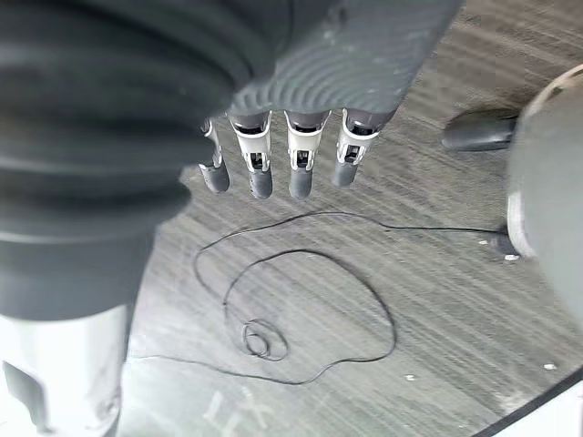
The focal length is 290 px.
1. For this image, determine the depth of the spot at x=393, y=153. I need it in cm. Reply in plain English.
In camera coordinates, the spot at x=393, y=153 has a depth of 63.1cm.
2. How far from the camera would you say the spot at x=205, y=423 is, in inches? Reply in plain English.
Relative to the camera, the spot at x=205, y=423 sits at a depth of 60.6in.
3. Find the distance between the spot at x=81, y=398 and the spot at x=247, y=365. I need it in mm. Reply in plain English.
The distance from the spot at x=81, y=398 to the spot at x=247, y=365 is 1173mm.
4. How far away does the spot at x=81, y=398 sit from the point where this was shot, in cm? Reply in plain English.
The spot at x=81, y=398 is at a depth of 9.3cm.
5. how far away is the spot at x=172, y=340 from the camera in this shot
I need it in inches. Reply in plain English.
The spot at x=172, y=340 sits 55.3in from the camera.
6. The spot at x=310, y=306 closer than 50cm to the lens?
No
